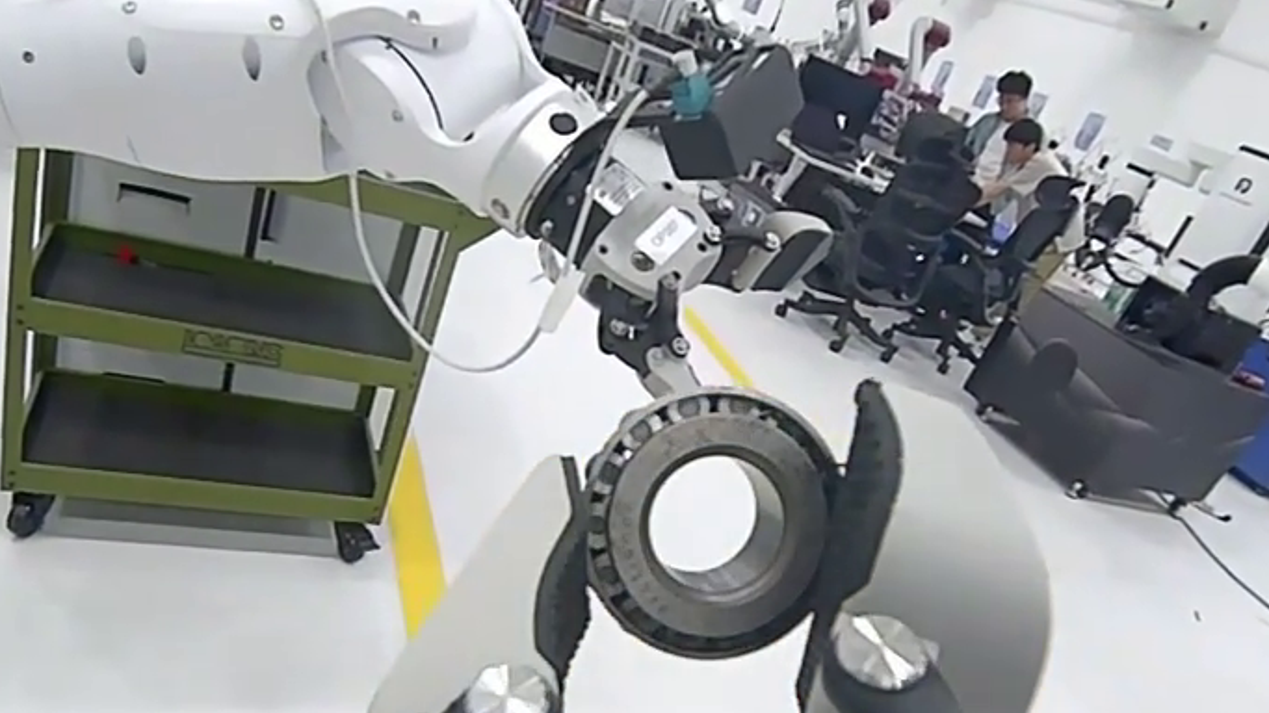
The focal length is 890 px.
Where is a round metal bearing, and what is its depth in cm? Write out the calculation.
Pixel: (721, 609)
Edges: (712, 390), (712, 656)
Apparent size = 656 - 390 = 266 px
Actual size ~ 3.7 cm
Depth = focal length * actual size / apparent size = 890 * 3.7 / 266 = 12.4 cm
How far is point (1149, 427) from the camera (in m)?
3.274
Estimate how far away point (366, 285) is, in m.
1.766
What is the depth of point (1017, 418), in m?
3.718
